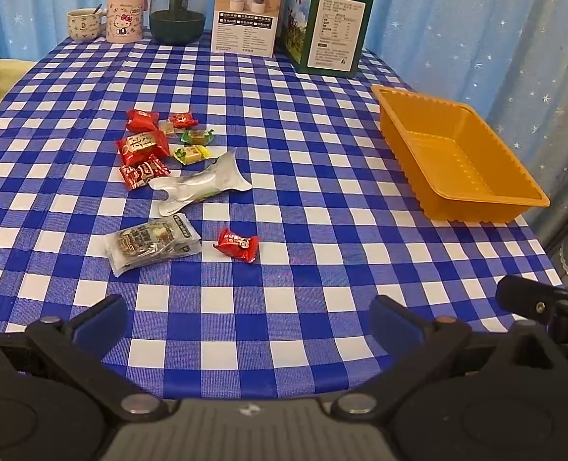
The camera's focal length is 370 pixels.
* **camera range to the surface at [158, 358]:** 262 millimetres.
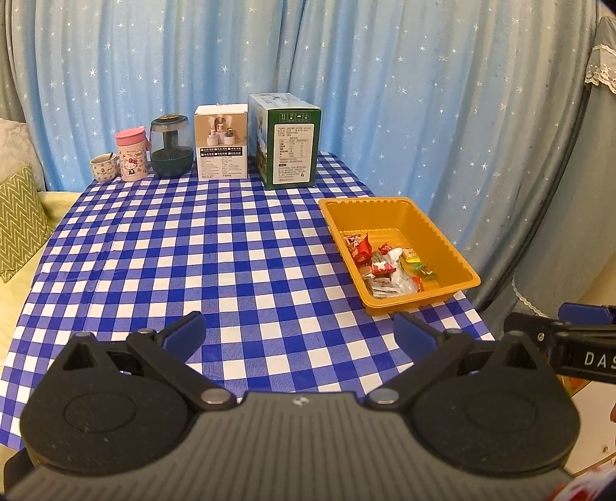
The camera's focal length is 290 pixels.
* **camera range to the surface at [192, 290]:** 427 millimetres.
